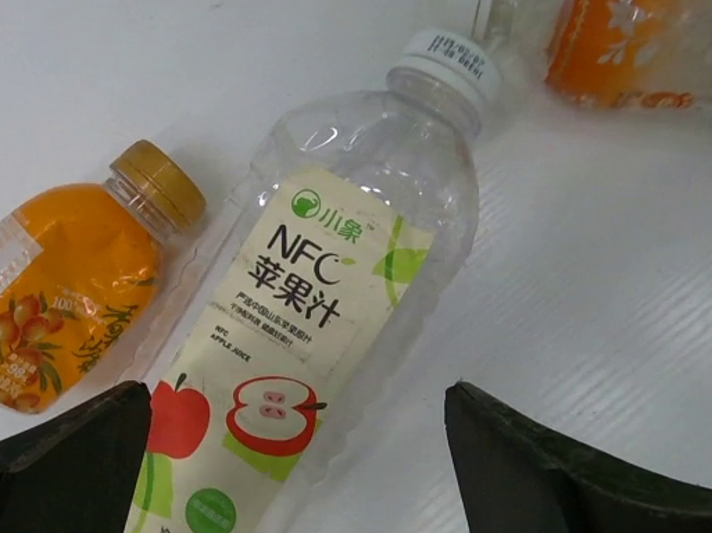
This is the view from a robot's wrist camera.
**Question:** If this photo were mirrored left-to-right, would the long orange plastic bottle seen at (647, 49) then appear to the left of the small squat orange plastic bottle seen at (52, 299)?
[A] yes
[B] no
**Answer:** A

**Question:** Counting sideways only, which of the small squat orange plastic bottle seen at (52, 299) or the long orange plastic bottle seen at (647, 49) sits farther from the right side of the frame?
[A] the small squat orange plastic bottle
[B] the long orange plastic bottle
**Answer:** A

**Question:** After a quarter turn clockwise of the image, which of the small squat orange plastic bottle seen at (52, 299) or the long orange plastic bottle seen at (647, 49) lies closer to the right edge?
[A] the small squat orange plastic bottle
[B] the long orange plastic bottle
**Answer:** B

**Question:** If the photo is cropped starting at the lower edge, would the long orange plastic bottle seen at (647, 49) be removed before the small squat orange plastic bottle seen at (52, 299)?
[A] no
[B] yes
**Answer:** A

